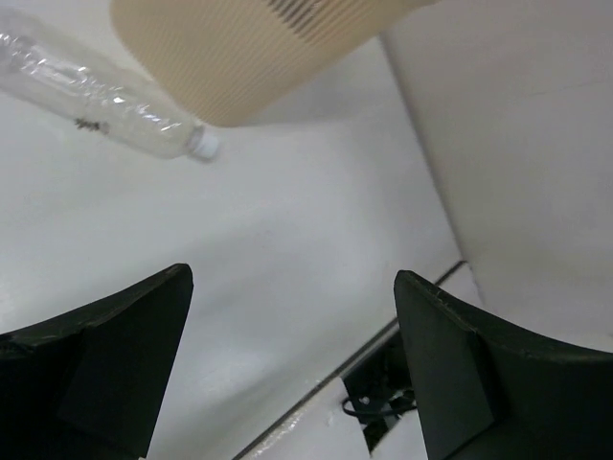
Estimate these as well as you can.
Prompt: How far does the camera sit from pixel (x=243, y=133) (inches)?
Response: Around 19.3 inches

Prompt: Estimate the camera's range to pixel (x=118, y=383). (in inches)
Response: Around 3.7 inches

Prompt: How far does pixel (x=372, y=218) lie from the point of view of this shot (inches)?
Response: Around 24.2 inches

